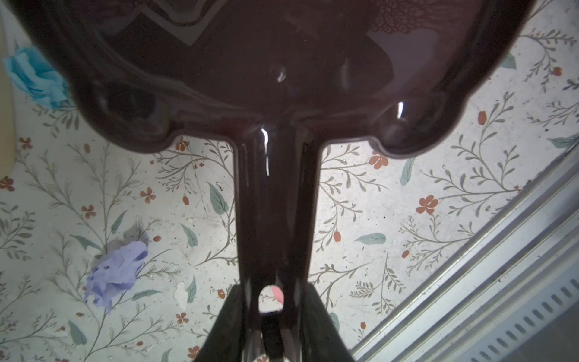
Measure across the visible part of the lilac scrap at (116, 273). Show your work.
True size: about 3.8 cm
Edges: (102, 261), (131, 287)
Apparent size = sqrt((131 - 102)^2 + (287 - 261)^2) = 39 px
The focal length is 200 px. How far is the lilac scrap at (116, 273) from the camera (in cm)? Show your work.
Depth = focal length * true size / apparent size = 200 * 3.8 / 39 = 19.5 cm
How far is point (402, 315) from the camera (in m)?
0.217
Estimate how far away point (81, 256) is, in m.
0.210
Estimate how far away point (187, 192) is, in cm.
19.2
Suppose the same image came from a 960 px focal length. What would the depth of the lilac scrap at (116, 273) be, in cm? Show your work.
Depth = focal length * true size / apparent size = 960 * 3.8 / 39 = 93.5 cm
